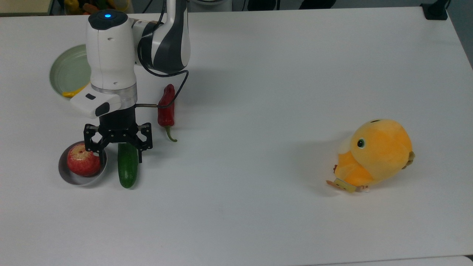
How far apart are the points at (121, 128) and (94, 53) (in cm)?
17.2
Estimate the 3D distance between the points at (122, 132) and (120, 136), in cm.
1.2
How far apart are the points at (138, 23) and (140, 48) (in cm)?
5.5
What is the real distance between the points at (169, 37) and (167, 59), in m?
0.042
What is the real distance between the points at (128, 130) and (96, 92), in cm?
12.6
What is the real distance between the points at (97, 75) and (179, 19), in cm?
19.6
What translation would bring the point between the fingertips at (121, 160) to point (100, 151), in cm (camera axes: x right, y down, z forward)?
-3.5, -2.5, -3.8
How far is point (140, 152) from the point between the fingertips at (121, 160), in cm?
5.8
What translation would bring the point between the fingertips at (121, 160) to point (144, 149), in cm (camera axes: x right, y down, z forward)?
5.9, -2.8, -1.4
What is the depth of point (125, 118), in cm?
69.5
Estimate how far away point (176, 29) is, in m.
0.664
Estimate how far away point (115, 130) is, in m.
0.701
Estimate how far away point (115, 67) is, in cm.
61.3
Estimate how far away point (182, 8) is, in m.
0.666
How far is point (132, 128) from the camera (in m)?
0.738
